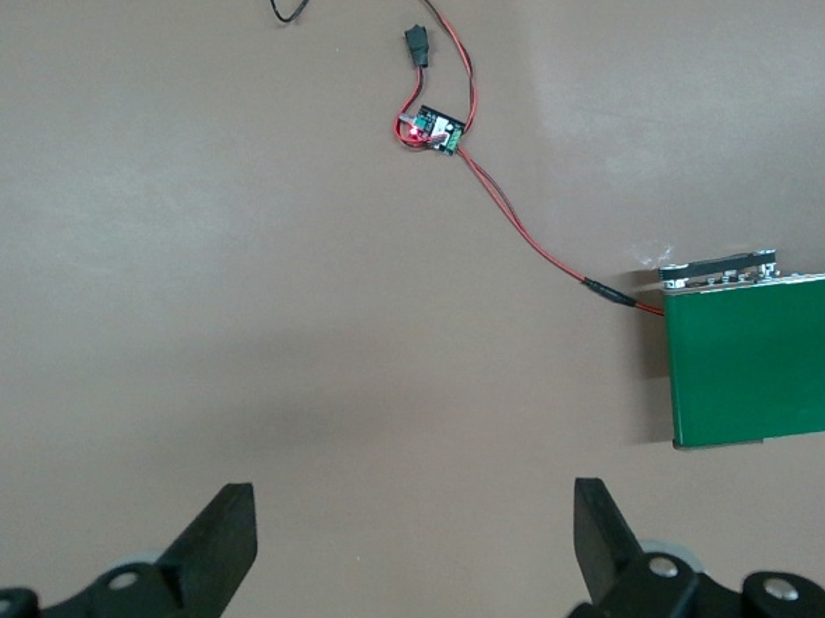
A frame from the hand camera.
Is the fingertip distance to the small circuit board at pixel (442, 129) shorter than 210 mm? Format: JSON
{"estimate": false}
